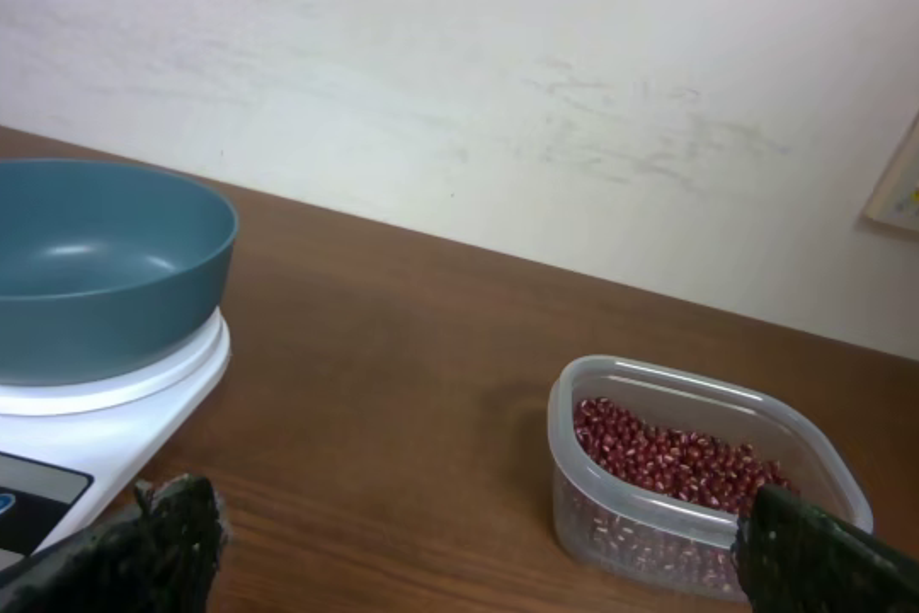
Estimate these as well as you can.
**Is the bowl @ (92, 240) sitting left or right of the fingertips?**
Confirmed: left.

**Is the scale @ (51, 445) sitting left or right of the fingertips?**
Confirmed: left.

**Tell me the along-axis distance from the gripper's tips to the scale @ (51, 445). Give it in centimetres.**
13.5 centimetres ahead.

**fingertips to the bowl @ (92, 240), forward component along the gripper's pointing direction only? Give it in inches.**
10.4 inches from the fingertips.

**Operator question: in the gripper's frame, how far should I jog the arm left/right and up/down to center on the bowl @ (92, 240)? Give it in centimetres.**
To center the bowl @ (92, 240) on the tool axis, the gripper moves 25.5 centimetres left and 3.7 centimetres down.

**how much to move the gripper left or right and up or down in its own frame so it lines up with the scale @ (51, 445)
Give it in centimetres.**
Move the gripper 20.7 centimetres left and 9.7 centimetres down.

